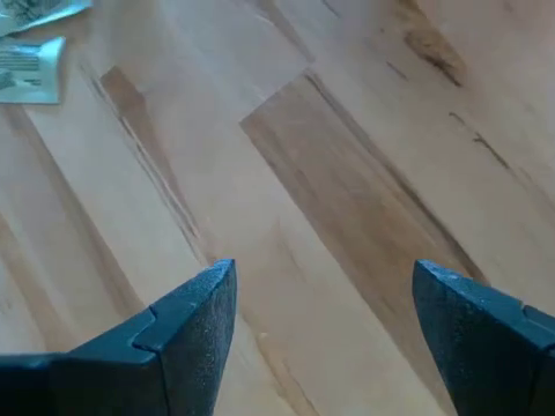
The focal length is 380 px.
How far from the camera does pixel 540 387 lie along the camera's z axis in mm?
57

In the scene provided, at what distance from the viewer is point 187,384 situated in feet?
0.23

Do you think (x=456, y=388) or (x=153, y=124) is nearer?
(x=456, y=388)

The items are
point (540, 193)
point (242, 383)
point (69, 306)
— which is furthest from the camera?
point (69, 306)

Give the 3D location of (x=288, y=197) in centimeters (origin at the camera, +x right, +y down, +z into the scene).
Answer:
(0.5, -0.5, 16.4)

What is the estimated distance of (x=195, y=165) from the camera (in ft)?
0.58

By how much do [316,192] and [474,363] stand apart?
0.318ft

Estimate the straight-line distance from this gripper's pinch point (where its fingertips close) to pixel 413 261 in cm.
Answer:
5.7

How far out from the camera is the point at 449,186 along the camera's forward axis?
0.479 feet

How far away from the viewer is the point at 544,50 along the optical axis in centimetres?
13.7

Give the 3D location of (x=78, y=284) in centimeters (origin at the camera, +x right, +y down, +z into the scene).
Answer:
(-10.1, 3.9, 19.3)

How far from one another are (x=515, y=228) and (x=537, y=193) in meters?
0.01

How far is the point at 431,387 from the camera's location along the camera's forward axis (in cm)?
14.8

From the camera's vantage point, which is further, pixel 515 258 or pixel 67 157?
pixel 67 157

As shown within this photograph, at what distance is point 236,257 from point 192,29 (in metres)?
0.11

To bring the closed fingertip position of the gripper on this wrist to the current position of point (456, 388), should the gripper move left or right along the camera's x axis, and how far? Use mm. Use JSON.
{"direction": "right", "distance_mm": 25}

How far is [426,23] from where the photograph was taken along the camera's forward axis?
14.8 cm

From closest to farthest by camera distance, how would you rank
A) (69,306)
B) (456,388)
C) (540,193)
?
(456,388), (540,193), (69,306)

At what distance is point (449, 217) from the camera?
0.15 m

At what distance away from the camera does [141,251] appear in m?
0.18

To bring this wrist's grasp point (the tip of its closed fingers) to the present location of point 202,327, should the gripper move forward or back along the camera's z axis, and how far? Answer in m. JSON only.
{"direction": "back", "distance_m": 0.031}

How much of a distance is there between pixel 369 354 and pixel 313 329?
2.5cm

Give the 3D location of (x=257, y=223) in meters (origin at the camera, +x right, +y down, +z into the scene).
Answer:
(-0.009, 0.007, 0.168)

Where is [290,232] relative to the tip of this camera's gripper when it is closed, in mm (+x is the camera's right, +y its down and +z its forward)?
(-9, -8, 55)

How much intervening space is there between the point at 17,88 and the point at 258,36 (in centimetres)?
13.2

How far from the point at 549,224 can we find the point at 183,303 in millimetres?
136

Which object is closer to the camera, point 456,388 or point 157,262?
point 456,388
